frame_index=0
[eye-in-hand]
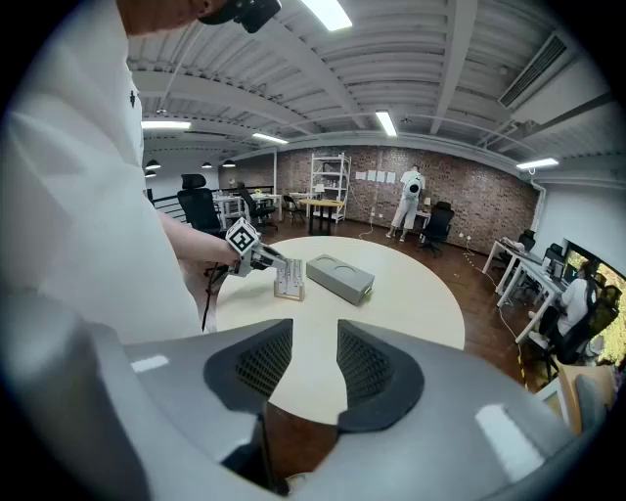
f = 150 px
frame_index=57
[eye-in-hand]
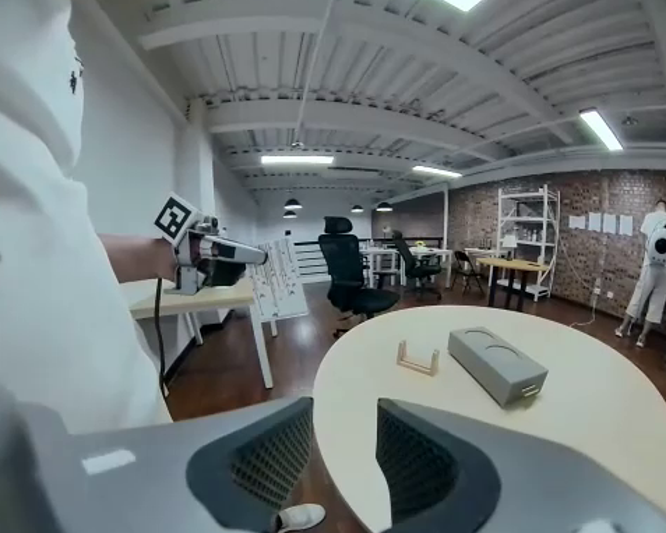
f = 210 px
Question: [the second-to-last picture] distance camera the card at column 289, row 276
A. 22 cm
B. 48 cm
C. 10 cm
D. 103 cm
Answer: B.

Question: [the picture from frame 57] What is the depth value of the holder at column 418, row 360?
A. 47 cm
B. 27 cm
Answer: A.

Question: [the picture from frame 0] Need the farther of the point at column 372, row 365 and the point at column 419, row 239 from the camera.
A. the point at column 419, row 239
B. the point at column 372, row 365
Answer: A.

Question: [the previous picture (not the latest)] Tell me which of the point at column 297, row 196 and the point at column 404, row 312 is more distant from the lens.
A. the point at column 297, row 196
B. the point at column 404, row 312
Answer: A.

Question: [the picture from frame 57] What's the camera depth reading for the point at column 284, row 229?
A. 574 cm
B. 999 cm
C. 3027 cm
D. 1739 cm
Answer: A.

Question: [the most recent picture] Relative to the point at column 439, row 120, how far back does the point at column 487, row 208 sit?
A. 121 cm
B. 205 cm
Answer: A.

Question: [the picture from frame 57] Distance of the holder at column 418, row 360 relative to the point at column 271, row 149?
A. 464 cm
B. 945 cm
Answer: A.

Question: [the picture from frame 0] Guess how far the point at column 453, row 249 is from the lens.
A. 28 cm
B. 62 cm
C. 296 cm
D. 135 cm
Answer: C.

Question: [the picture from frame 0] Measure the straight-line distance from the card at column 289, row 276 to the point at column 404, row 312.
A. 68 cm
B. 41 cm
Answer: B.

